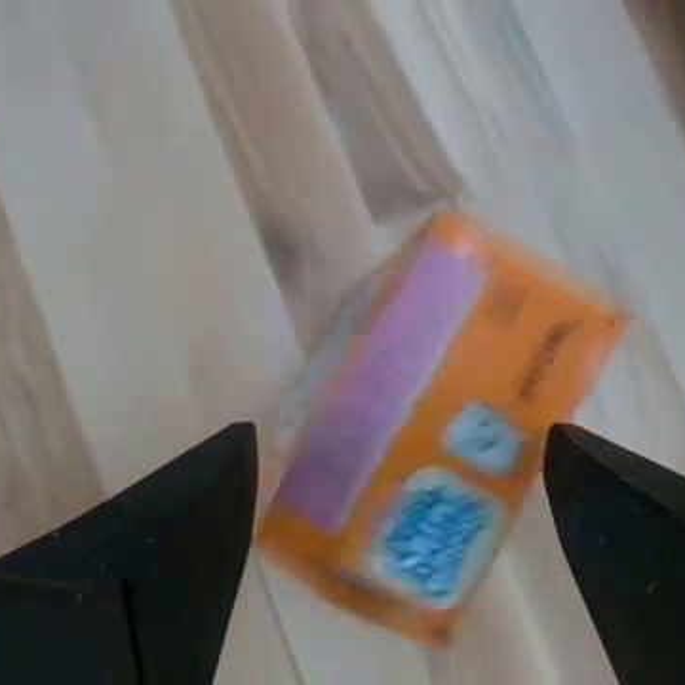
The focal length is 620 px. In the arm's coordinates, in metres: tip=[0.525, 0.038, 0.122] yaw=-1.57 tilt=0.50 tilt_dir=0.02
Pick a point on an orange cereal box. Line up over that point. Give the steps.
Orange cereal box: at (474, 352)
Where the gripper would land: (402, 451)
Gap right in the image ≈ 0.013 m
Gap up in the image ≈ 0.018 m
Image right, in the arm's axes = (cos(yaw), sin(yaw)) = (cos(-1.57), sin(-1.57)) = (0.001, -1.000)
Image up, in the arm's axes = (-sin(yaw), cos(yaw)) = (1.000, 0.001)
Move = gap right * image right + gap up * image up = 0.013 * (0.001, -1.000) + 0.018 * (1.000, 0.001) = (0.018, -0.013) m
Target = tip + move = (0.525, 0.038) + (0.018, -0.013) = (0.543, 0.025) m
Distance to move = sqrt(0.018^2 + (-0.013)^2) = 0.022 m
Lined up to begin with (within 0.02 m)? 0.022 >= 0.02, so no
